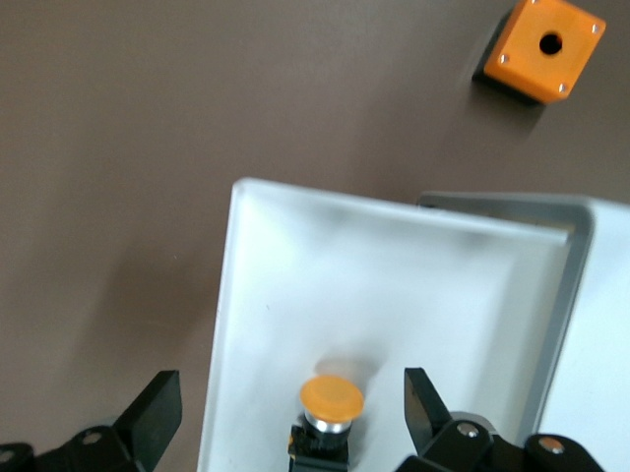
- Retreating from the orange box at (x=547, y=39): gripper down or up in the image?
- Down
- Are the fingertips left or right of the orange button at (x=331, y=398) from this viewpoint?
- Left
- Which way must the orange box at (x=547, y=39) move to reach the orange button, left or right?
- Left
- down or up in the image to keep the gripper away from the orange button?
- Up
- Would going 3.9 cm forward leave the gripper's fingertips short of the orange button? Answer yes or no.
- Yes
